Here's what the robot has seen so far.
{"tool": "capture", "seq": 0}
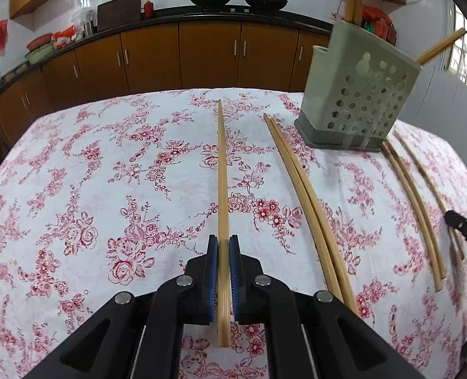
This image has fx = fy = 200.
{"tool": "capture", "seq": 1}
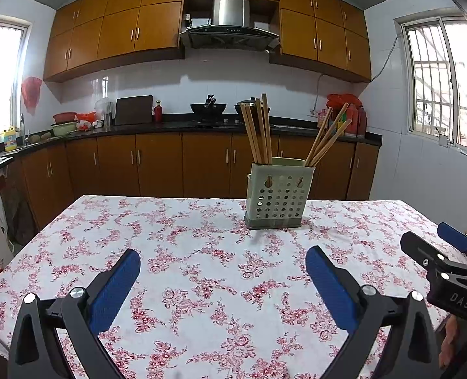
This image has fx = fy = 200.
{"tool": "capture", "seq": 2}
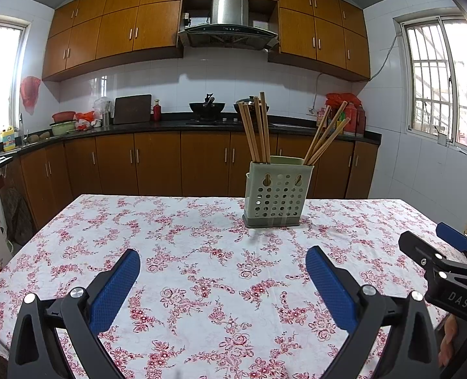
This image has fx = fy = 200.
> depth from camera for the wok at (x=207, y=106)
152.8 centimeters
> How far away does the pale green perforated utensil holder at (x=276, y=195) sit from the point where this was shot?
40.3 centimeters
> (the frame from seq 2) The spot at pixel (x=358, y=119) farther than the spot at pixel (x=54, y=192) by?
55.3 centimeters
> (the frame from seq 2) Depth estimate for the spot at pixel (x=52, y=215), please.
115.4 centimeters
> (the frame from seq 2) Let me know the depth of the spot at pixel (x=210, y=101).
148.4 centimeters
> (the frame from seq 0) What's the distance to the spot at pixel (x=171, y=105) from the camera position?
24.3 centimeters
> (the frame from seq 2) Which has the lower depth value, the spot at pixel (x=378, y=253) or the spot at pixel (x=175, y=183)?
the spot at pixel (x=378, y=253)
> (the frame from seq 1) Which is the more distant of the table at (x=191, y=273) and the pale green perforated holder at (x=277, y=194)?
the pale green perforated holder
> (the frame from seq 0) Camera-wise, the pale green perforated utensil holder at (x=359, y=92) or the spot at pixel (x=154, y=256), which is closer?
the spot at pixel (x=154, y=256)
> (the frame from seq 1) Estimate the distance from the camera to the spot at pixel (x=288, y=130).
153.2 centimeters
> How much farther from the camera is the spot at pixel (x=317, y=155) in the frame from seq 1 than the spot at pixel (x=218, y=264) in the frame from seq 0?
25.0 centimeters
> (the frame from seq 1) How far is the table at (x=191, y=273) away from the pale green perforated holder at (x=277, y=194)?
22.6 centimeters
